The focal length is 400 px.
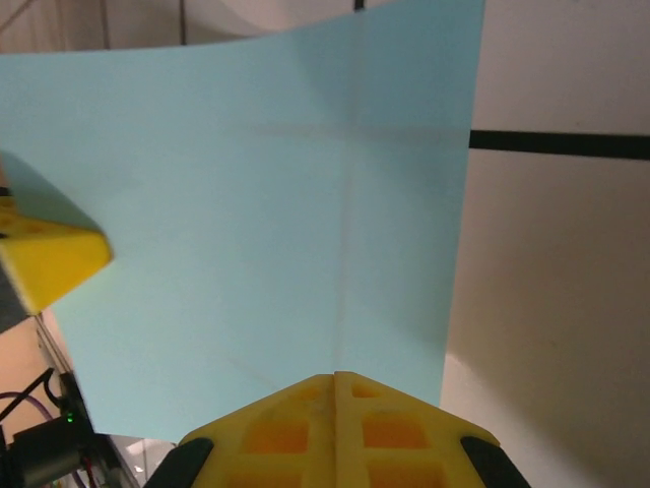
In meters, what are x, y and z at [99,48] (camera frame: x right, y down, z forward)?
(-0.139, -0.123, 0.245)

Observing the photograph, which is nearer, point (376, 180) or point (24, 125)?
point (376, 180)

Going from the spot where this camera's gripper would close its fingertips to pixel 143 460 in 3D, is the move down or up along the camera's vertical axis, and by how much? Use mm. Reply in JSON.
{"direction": "down", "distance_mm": 136}

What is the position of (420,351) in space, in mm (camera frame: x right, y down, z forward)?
(26, 27, 106)

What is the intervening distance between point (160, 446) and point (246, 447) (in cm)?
26.3

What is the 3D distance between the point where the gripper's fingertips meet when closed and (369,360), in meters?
0.030

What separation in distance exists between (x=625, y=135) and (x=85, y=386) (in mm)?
254

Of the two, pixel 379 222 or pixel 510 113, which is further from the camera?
pixel 379 222

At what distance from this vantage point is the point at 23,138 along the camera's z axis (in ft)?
0.570

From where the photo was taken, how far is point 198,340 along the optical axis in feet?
0.619

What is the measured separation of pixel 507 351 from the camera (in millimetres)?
89

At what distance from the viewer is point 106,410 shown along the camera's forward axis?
220 mm

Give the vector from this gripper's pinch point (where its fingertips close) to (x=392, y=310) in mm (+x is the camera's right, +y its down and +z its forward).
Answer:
(17, -17, 18)

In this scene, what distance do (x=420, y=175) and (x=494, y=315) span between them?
0.037 meters

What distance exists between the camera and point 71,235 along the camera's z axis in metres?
0.171

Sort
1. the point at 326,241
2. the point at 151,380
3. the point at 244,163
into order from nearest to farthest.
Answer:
1. the point at 326,241
2. the point at 244,163
3. the point at 151,380

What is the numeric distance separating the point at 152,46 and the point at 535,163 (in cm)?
18.6

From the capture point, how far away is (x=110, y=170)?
0.173 m

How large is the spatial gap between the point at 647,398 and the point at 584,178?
0.135 ft

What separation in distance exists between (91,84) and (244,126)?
0.074 m

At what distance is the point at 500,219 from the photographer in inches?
3.37

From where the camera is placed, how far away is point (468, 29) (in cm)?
8.4

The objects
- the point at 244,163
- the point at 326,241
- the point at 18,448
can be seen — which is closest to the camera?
the point at 326,241

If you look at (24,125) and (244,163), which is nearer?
(244,163)

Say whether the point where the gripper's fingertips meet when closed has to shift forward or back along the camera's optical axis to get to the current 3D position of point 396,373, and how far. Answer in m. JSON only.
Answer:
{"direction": "forward", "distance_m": 0.020}

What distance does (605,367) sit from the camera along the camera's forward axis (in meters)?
0.075

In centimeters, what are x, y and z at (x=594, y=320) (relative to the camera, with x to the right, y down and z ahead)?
(5.1, 1.4, 7.6)
